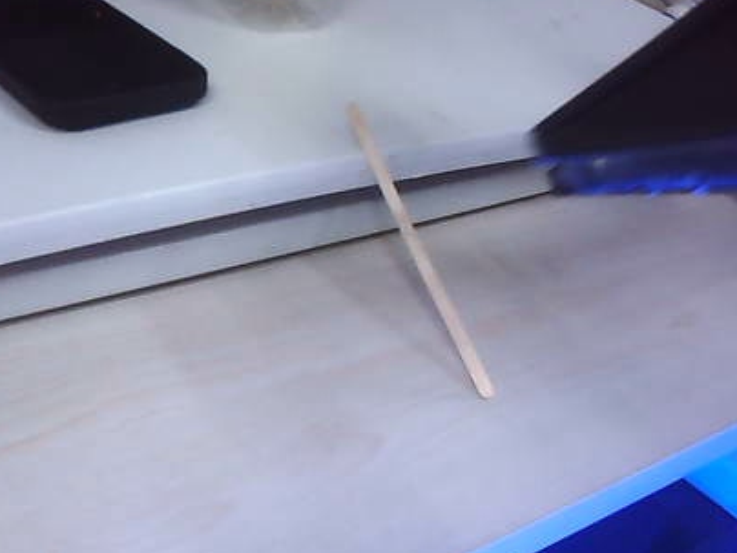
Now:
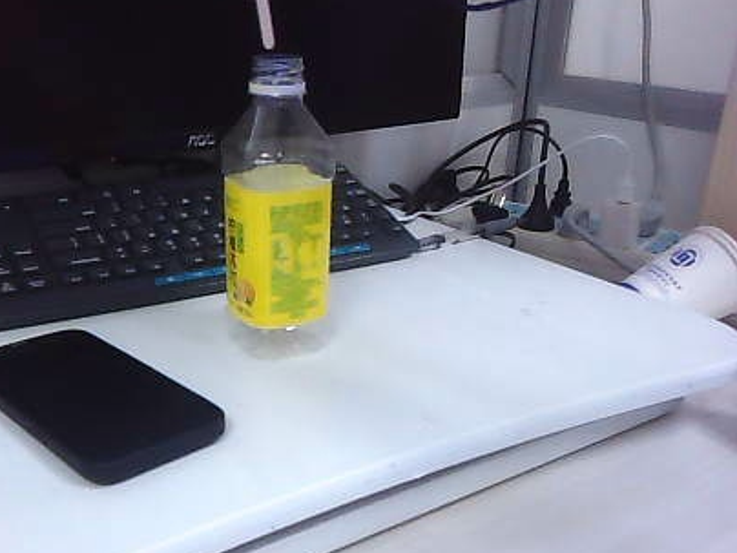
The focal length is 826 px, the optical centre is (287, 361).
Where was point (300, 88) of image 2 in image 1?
out of view
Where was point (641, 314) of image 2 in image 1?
hidden
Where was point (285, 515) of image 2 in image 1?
[266, 193]
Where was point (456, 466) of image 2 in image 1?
[457, 174]
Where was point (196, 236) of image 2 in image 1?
out of view
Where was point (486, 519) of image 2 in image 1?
[475, 238]
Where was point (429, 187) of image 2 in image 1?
out of view
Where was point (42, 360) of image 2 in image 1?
out of view
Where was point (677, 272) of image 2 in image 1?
hidden
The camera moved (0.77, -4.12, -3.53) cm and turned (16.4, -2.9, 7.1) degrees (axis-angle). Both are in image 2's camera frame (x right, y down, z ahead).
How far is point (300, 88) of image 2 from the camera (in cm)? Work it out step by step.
Same point in image 1: out of view, so can't triangulate
Depth by eye ≈ 45.7 cm
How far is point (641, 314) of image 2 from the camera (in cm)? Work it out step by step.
Same point in image 1: hidden, so can't triangulate
Depth by eye ≈ 57.2 cm
